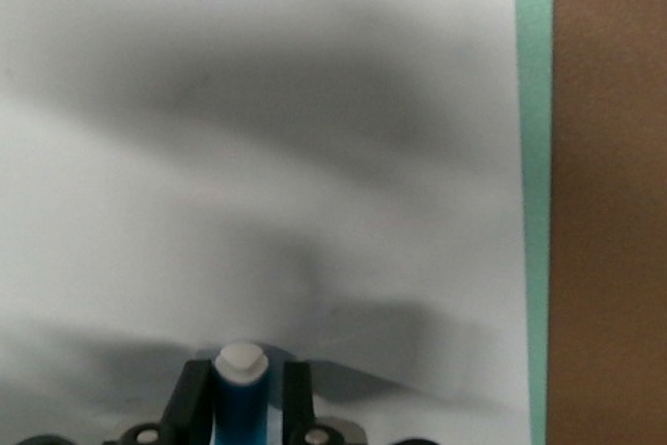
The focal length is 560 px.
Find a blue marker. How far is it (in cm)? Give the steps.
Pixel: (241, 402)
Opposite edges: (215, 440), (266, 440)
Span in pixels = 266 - 215 = 51 px
True span: about 1.4 cm
Distance = focal length * true span / span in pixels = 560 * 1.4 / 51 = 15.4 cm
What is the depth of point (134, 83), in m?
0.14
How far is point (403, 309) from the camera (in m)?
0.16
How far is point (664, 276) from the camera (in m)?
0.15
